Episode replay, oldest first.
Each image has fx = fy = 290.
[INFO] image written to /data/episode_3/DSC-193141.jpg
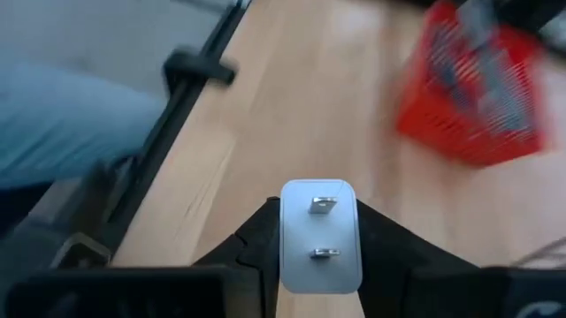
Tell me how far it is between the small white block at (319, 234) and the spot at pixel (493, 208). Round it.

23cm.

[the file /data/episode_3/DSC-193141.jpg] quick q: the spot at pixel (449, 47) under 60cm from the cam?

Yes.

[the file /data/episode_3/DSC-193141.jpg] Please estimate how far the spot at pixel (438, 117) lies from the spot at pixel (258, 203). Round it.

16cm.

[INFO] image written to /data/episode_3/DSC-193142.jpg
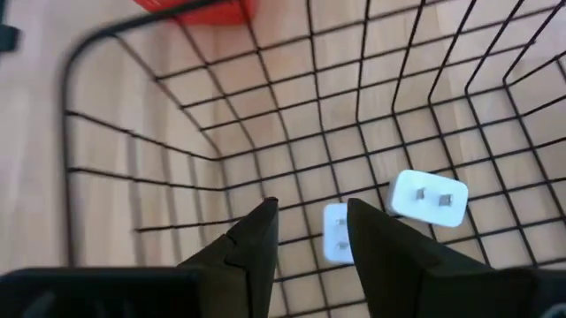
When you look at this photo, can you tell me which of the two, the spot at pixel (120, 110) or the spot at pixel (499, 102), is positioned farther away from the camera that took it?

The spot at pixel (120, 110).

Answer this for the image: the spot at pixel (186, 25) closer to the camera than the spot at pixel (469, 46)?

No.

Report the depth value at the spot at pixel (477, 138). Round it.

21cm.

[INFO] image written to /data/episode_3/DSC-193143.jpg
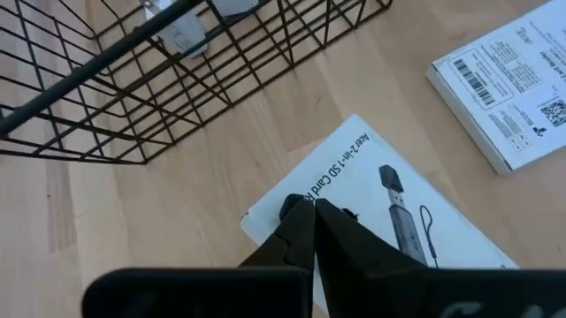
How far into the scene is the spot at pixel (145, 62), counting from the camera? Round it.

26cm.

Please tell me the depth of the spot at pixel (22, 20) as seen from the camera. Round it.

22cm.

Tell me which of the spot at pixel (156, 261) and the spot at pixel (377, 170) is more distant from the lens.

The spot at pixel (156, 261).

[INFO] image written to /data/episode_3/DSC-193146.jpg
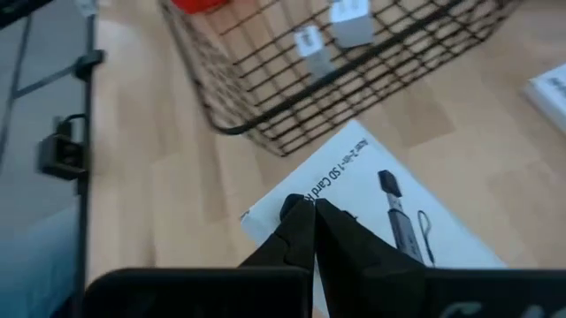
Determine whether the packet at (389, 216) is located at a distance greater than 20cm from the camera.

No.

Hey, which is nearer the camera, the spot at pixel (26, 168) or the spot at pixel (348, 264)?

The spot at pixel (348, 264).

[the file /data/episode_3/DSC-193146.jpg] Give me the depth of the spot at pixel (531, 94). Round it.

25cm.

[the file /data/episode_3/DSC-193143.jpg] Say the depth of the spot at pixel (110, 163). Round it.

22cm.

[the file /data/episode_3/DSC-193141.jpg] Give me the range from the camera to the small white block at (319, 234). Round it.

9cm.

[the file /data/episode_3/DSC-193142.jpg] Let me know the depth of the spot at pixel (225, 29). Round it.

26cm.

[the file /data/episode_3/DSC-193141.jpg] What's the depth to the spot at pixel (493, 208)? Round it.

25cm.

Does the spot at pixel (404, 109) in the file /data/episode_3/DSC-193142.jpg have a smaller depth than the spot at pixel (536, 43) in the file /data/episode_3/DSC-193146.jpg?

Yes.

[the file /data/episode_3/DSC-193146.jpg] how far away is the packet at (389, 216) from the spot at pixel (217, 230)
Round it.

22cm.

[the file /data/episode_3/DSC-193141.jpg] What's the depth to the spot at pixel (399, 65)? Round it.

32cm.

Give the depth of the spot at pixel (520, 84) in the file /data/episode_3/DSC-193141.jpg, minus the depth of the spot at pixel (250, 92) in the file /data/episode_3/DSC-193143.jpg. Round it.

4cm.

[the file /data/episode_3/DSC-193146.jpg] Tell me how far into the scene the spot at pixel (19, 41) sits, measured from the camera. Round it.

222cm.

